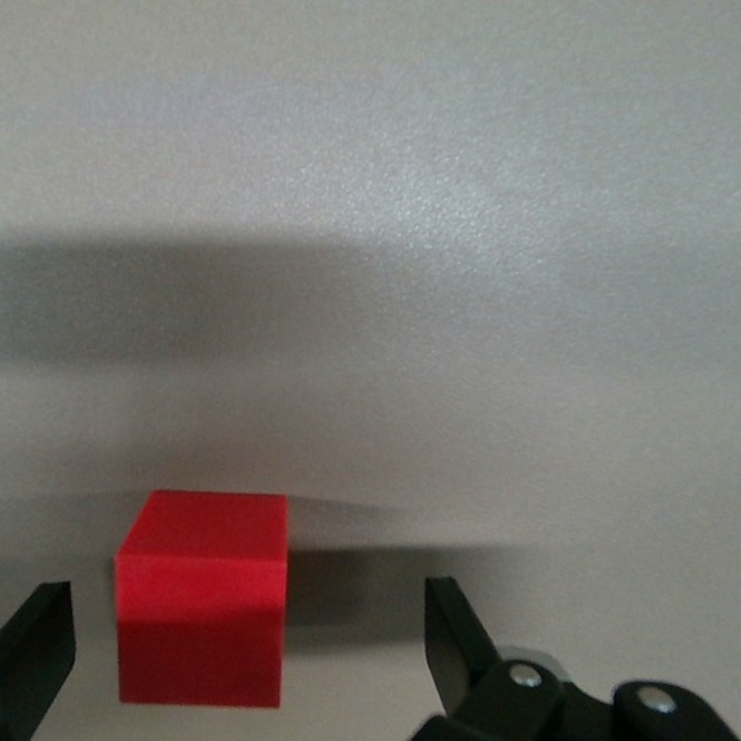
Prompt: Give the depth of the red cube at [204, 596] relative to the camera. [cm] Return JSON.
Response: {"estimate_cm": 12.0}

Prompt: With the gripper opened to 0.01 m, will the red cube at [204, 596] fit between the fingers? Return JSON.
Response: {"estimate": false}

